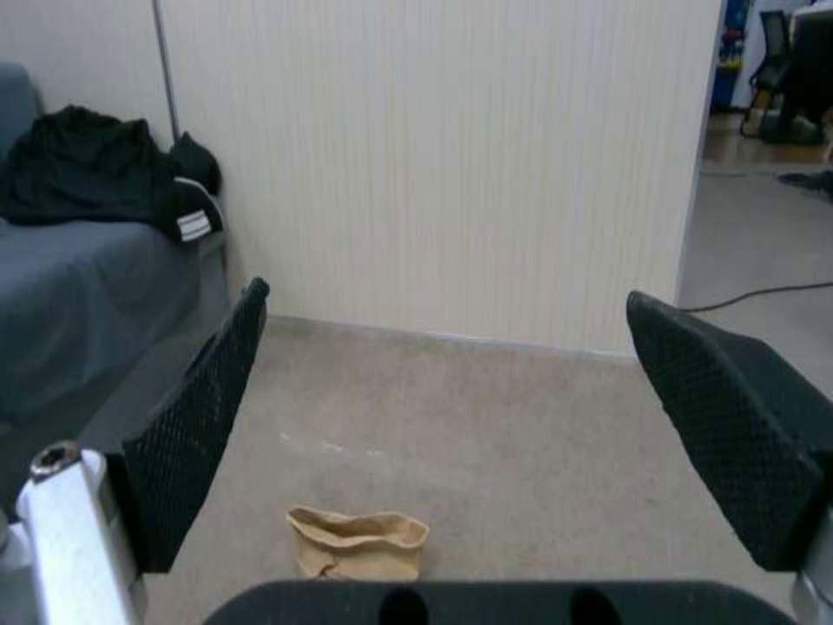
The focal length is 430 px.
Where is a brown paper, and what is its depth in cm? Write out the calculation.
Position in the image: (374, 548)
Edge pixels: (294, 541), (421, 549)
Size in pixels = √((421 − 294)² + (549 − 541)²) = 127 px
Physical size ≈ 18.4 cm
Depth = focal length × physical size ÷ size in pixels = 430 × 18.4 ÷ 127 = 62.3 cm
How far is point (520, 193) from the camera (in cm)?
102.6
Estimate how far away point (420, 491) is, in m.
0.74
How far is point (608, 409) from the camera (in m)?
0.92
